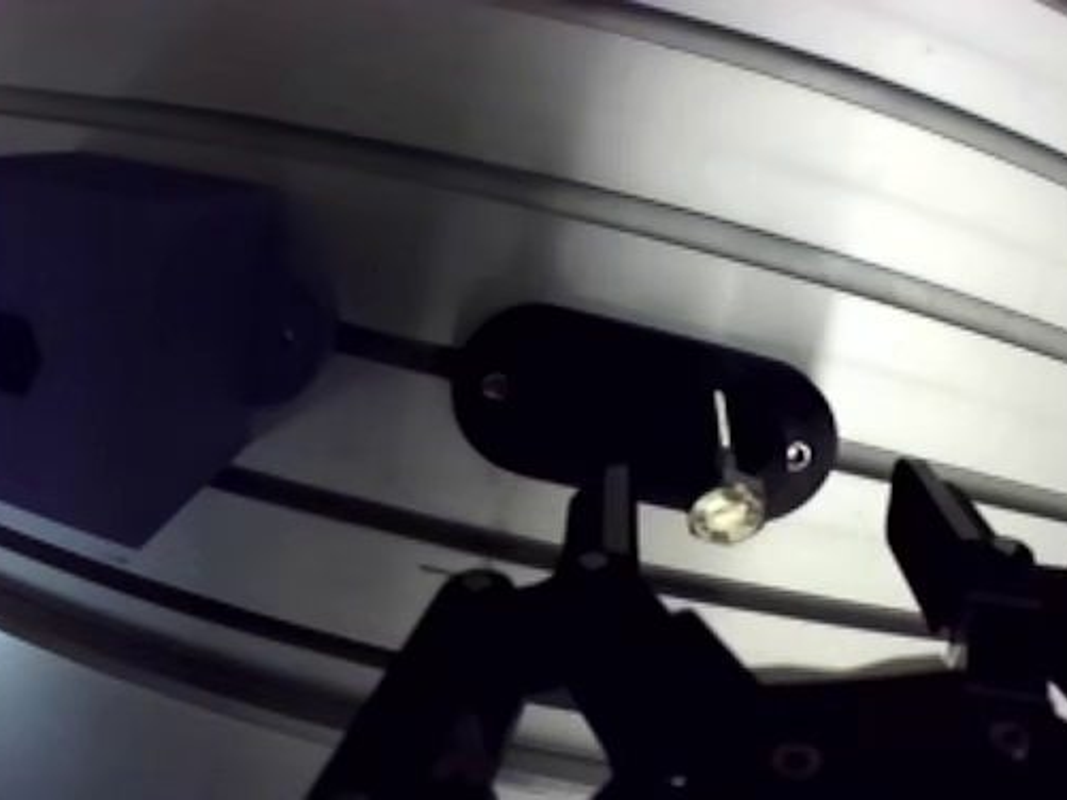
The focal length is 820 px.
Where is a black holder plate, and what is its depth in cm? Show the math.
Location: (586, 388)
Endpoints: (453, 372), (834, 456)
Span in pixels = √((834 - 453)² + (456 - 372)²) = 390 px
Physical span ≈ 10.3 cm
Depth = focal length × physical span / span in pixels = 820 × 10.3 / 390 = 21.7 cm
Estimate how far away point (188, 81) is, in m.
0.188
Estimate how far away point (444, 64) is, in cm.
19.2
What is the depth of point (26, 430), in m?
0.144
